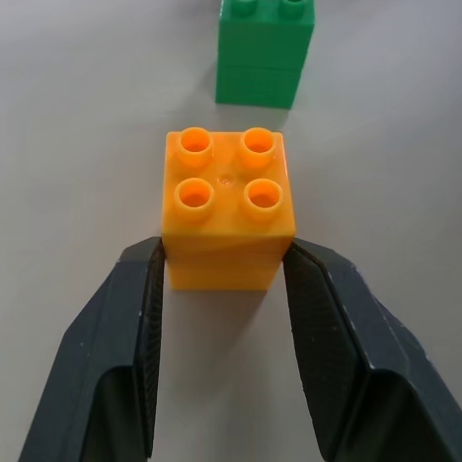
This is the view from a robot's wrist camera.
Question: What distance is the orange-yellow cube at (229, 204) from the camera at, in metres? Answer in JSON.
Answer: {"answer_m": 0.094}

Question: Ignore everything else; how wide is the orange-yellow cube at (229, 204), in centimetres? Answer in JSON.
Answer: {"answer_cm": 3.1}

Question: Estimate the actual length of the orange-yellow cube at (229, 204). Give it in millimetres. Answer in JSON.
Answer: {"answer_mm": 44}

